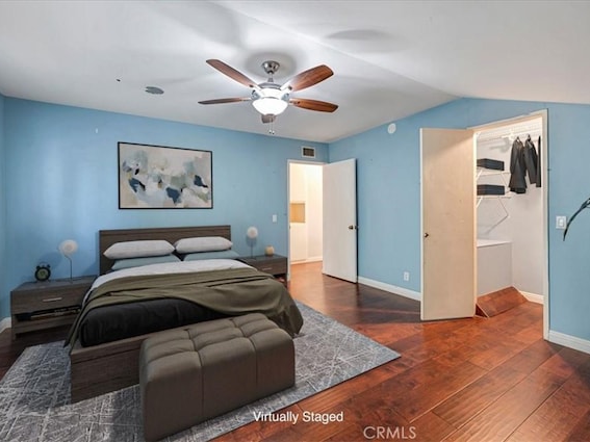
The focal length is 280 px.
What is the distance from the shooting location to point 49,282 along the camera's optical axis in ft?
10.4

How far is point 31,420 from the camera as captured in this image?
1.68 meters

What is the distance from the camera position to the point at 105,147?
12.1 ft

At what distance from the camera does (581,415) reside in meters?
1.67

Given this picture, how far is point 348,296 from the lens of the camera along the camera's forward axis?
4075 millimetres

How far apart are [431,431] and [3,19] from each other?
3708 millimetres

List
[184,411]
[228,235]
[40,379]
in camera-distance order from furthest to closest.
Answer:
[228,235], [40,379], [184,411]

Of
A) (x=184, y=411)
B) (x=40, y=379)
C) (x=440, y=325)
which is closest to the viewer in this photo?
(x=184, y=411)

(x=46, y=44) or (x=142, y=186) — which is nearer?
(x=46, y=44)

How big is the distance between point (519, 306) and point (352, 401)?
3060mm

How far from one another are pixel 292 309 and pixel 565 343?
2.49 metres

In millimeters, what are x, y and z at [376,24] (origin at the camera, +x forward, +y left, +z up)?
(1719, -501, 1212)

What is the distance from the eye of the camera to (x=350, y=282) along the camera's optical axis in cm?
487

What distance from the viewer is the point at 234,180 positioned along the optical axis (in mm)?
4627

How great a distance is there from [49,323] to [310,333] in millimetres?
2748

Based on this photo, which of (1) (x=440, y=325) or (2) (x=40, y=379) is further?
(1) (x=440, y=325)

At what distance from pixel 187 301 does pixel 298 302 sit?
1.89 metres

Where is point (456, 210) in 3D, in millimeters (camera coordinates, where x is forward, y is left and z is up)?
(3228, -1871, 122)

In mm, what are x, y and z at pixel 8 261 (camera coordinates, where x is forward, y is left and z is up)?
(3206, 3242, -459)

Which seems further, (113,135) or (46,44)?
(113,135)

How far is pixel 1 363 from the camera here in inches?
92.5

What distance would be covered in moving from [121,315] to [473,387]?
8.37 feet

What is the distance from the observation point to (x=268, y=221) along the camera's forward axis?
495 centimetres
